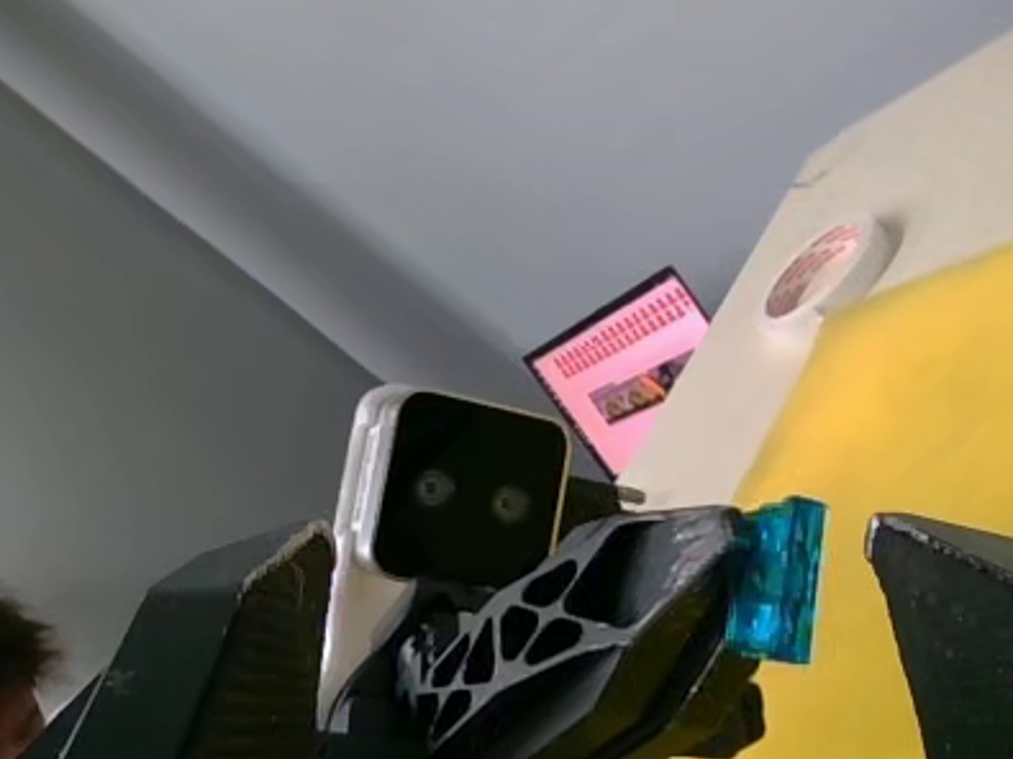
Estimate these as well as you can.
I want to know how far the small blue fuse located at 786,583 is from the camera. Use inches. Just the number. 4.4
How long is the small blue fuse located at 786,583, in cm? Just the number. 1.8
